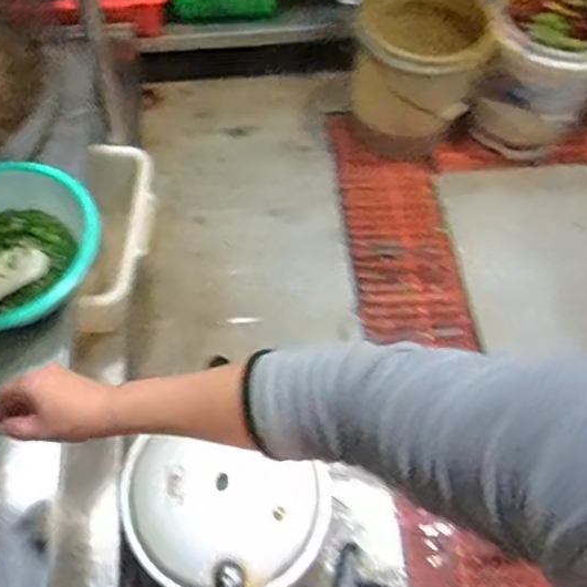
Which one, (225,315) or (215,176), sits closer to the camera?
(225,315)

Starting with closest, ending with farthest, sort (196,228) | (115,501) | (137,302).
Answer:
(115,501) → (137,302) → (196,228)

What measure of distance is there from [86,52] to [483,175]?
3.678ft

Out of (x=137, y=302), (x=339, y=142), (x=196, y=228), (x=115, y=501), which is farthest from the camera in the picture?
(x=339, y=142)

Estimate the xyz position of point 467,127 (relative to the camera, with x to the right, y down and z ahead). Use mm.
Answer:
(443, -431, 1748)

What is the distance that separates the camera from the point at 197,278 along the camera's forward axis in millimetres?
1536

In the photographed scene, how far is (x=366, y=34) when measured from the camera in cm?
146.3

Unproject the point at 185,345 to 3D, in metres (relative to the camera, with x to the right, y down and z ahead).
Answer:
(-0.254, 0.118, 1.515)

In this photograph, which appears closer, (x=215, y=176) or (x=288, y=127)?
(x=215, y=176)

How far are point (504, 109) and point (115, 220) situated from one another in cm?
101.0

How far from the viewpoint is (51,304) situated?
750 millimetres

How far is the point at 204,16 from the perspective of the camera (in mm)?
1781

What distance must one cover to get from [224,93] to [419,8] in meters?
0.576

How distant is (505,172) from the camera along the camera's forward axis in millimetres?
1789

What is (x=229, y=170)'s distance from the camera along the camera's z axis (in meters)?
1.731

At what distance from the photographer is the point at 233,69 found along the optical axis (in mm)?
1951

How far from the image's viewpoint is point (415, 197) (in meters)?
1.745

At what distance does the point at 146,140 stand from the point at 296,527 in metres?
1.068

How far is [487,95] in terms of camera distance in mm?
1674

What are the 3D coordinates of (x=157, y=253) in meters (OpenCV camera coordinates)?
(-0.318, -0.096, 1.500)

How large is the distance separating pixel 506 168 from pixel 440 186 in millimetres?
183

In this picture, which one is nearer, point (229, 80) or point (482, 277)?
point (482, 277)

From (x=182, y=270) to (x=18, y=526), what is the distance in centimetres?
89.5
